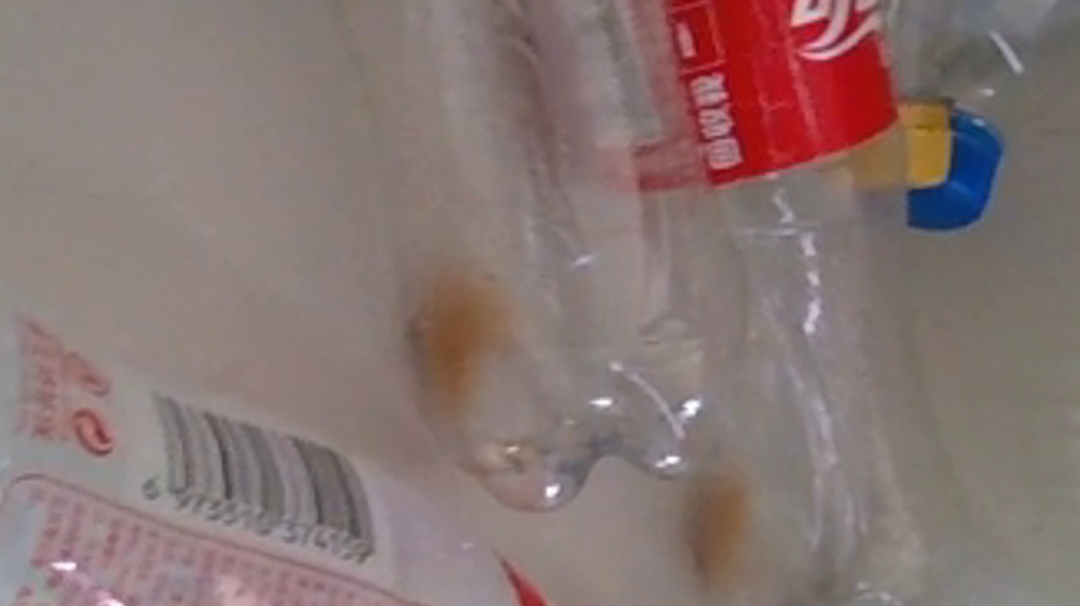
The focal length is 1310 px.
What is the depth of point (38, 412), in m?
0.137
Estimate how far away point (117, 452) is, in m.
0.146
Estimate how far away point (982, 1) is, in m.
0.316
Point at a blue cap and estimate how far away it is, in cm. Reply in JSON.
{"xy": [955, 203], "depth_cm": 31.3}
